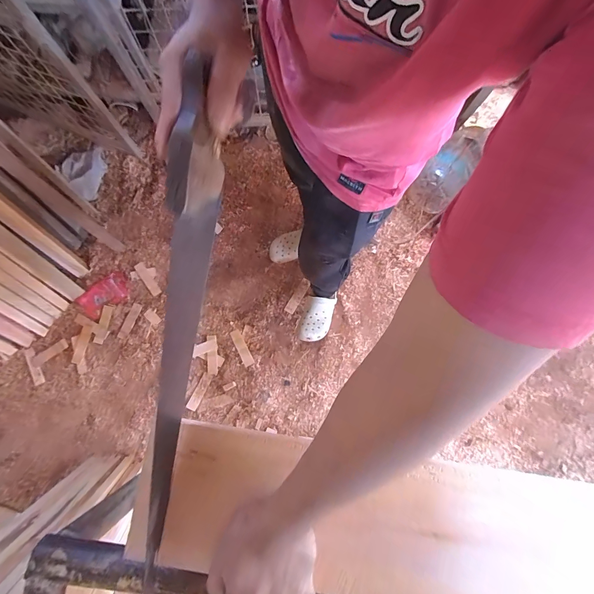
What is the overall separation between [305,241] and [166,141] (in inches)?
17.37

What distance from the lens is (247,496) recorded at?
0.359 m

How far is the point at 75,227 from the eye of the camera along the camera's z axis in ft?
3.987

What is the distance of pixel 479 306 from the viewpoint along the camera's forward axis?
15.9 cm

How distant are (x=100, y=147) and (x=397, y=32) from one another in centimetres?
144.5

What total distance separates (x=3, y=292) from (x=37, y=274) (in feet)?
0.357

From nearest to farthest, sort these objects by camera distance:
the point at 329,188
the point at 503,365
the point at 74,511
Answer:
1. the point at 503,365
2. the point at 329,188
3. the point at 74,511

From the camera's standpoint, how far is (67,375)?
46.72 inches

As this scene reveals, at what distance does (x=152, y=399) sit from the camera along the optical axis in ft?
3.786

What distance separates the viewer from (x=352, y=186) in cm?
55.1

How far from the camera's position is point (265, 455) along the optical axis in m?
0.369

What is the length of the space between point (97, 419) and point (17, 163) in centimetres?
91.2

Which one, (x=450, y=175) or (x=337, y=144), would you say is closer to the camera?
(x=337, y=144)

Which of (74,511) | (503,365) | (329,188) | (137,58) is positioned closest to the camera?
(503,365)

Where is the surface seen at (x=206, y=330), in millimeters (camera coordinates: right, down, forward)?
(-354, 132, 1242)

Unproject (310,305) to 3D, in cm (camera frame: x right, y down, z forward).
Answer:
(5.0, 3.2, 115.4)

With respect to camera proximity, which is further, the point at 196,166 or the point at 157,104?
the point at 157,104

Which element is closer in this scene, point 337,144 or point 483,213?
point 483,213

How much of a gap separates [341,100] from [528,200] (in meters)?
0.228

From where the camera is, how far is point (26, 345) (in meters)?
1.197

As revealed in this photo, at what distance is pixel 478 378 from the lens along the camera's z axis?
0.670 feet

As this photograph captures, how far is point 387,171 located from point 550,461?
127.9 centimetres

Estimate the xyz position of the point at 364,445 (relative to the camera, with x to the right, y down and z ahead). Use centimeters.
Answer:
(5.2, 11.4, 24.3)
